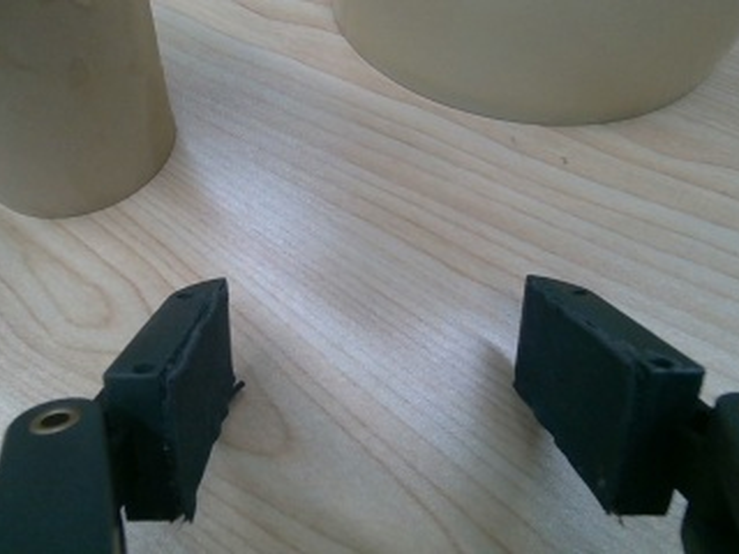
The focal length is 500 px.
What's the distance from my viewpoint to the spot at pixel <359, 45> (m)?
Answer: 0.160 metres
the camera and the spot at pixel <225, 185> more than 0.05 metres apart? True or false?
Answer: True
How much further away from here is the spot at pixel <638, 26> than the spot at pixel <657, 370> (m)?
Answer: 0.061 metres
